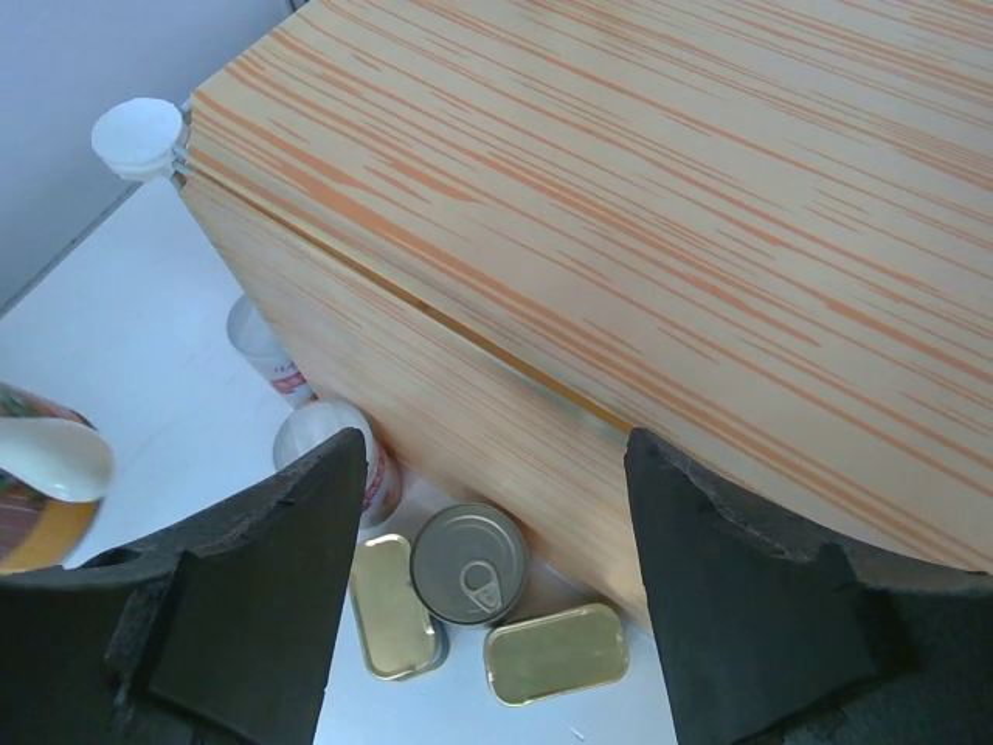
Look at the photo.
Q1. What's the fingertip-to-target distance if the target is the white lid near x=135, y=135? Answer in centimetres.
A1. Approx. 20.4 centimetres.

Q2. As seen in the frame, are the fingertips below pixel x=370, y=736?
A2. No.

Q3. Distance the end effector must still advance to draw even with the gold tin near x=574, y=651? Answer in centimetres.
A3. Approx. 2.7 centimetres.

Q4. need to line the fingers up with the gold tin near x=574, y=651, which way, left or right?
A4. Right.

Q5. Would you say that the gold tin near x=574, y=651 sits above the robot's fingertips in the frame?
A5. No.

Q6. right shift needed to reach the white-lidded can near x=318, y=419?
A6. No.

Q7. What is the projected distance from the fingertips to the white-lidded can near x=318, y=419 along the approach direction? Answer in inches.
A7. Approx. 5.8 inches.

